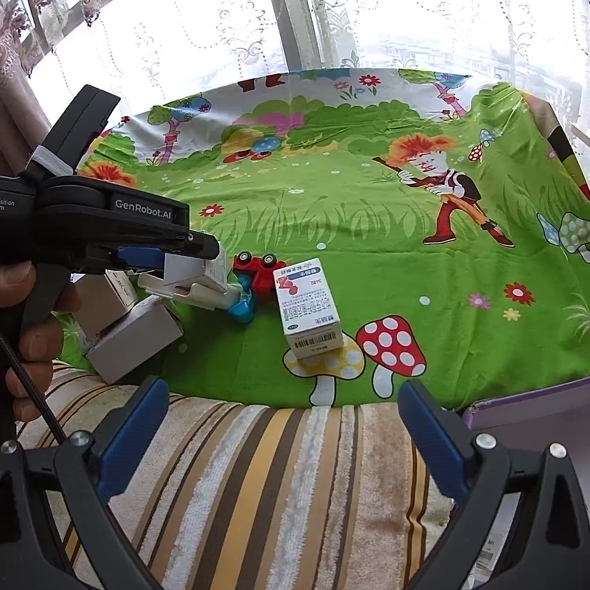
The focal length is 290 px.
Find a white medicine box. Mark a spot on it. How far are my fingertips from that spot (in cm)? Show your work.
Where the fingertips would meet: pixel (286, 375), depth ≈ 12.9 cm
White medicine box: pixel (309, 317), depth ≈ 21.0 cm
Ahead = object depth − fingertip depth = 21.0 − 12.9 = 8.1 cm
Right of the fingertips ≈ 1.7 cm
Down from the fingertips ≈ -2.0 cm
Straight-line distance = √(ahead² + right² + down²) = √(8.1² + 1.7² + (-2.0)²) = 8.5 cm
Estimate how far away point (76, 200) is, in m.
0.10
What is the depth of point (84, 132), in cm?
11.1
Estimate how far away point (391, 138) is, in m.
0.42
